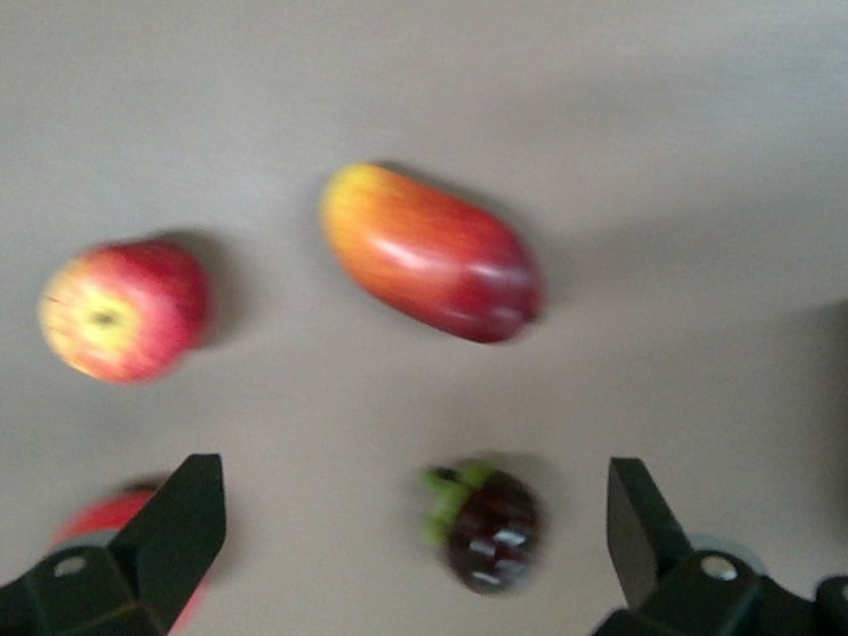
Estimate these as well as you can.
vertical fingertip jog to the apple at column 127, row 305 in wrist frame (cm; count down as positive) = -2.2
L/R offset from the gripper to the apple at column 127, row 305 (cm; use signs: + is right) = -14.4
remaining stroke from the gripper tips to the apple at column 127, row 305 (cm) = 14.1
